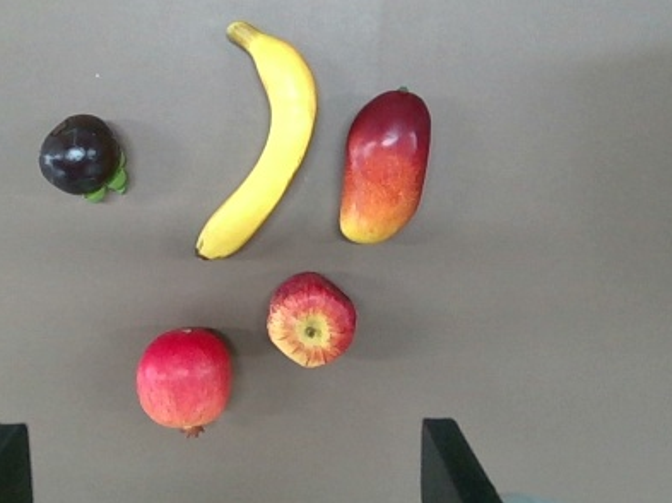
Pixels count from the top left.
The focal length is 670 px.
move needed by the fingertips to reach the banana, gripper frame

Approximately 0.019 meters right, 0.119 meters up and 0.351 meters forward.

In this image, is the red apple @ (313, 315) less than 0.9 meters from the tips of the fingers? True or false?

true

